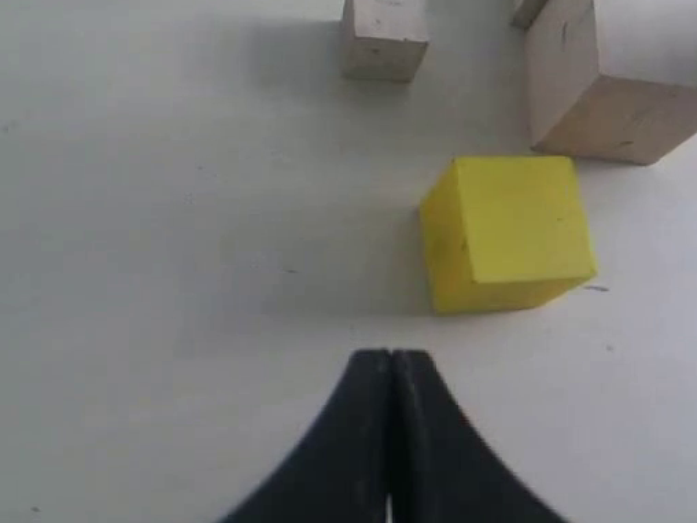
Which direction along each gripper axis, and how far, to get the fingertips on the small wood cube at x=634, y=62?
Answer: Right 4.5 in, up 1.1 in, forward 9.1 in
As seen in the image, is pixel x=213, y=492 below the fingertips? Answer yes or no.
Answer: Yes
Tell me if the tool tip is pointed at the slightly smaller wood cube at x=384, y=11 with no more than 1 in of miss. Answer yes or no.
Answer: No
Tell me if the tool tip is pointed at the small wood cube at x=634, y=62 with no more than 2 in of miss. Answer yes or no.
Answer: No
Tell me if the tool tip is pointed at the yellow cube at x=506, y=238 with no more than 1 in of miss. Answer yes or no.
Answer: No
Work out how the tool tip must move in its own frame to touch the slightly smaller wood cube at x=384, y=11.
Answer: Left 0.2 in, up 2.0 in, forward 10.5 in
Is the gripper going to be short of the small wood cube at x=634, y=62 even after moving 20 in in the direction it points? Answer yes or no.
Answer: No
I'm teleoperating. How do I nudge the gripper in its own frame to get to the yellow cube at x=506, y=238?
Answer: Right 1.9 in, down 1.5 in, forward 6.8 in
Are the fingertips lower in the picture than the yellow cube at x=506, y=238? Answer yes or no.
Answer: Yes
